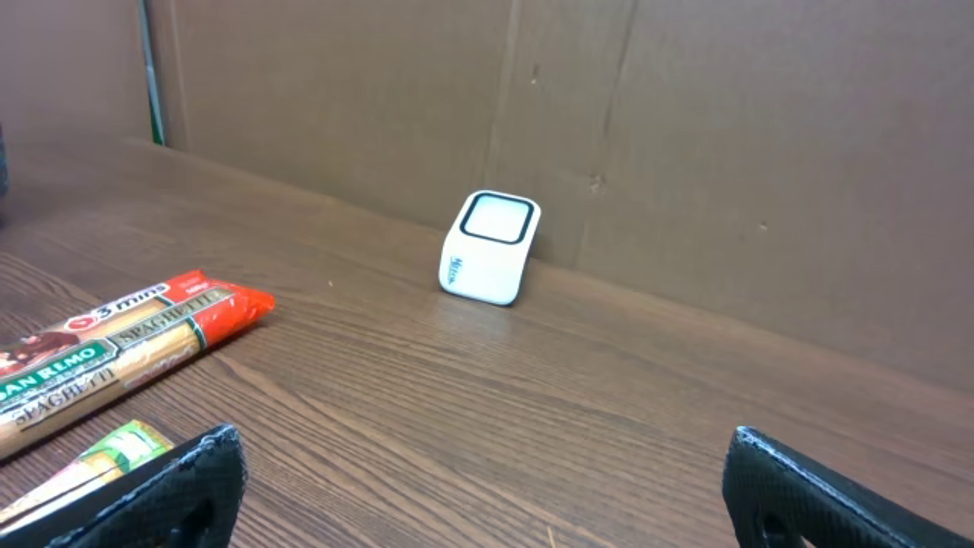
the quick-cook pasta packet @ [82, 363] left-right relation to gripper: left
the quick-cook pasta packet @ [82, 363] depth (from camera): 32.0cm
